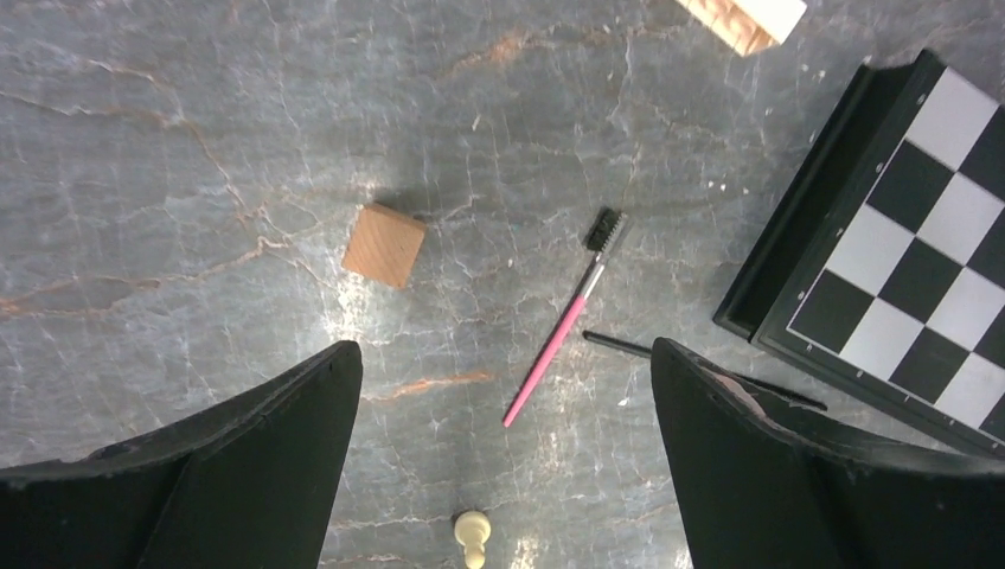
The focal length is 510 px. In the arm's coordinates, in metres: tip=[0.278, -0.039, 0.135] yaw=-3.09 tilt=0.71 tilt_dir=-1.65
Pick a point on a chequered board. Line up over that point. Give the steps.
Chequered board: at (898, 311)
Where the gripper would land: (478, 279)
Error right in the picture ≈ 0.217 m
Error up in the picture ≈ -0.015 m
Picture right, in the arm's axes = (cos(yaw), sin(yaw)) = (cos(-3.09), sin(-3.09)) = (-0.999, -0.052)
Picture up, in the arm's axes = (-sin(yaw), cos(yaw)) = (0.052, -0.999)
Move = error right * picture right + error up * picture up = 0.217 * (-0.999, -0.052) + (-0.015) * (0.052, -0.999) = (-0.218, 0.004) m
Target = tip + move = (0.278, -0.039) + (-0.218, 0.004) = (0.060, -0.035) m
Length of the move = sqrt((-0.218)^2 + 0.004^2) = 0.218 m
Already lined up (within 0.02 m)? 0.218 >= 0.02, so no
